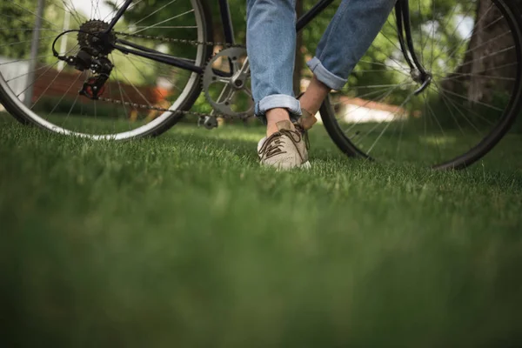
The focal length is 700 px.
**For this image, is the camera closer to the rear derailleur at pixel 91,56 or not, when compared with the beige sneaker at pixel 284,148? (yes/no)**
No

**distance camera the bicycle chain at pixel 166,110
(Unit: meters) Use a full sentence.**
The depth at the bicycle chain at pixel 166,110 is 1.98 m.

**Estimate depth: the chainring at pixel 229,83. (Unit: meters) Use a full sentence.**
From the viewpoint of this photo, the chainring at pixel 229,83 is 1.99 m away.

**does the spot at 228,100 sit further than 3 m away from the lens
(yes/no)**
No

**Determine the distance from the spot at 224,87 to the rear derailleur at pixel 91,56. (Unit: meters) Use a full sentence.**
A string stretched from the spot at 224,87 to the rear derailleur at pixel 91,56 would measure 0.38 m.

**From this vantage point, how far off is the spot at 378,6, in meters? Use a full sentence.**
From the look of it, the spot at 378,6 is 1.74 m from the camera.

